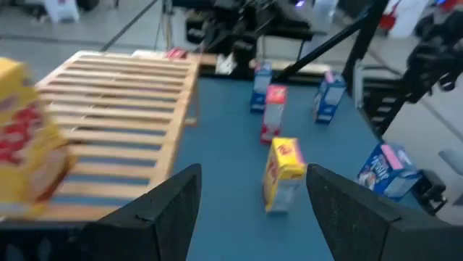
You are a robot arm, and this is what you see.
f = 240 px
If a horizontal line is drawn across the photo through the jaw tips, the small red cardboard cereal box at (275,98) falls above it.
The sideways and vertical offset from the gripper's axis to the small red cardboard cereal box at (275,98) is 77 millimetres right and 46 millimetres down.
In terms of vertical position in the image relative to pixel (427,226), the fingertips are further up.
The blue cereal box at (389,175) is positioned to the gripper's right.
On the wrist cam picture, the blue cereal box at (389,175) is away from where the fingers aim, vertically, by 137 millimetres down.
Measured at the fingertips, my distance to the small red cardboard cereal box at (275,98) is 399 millimetres.
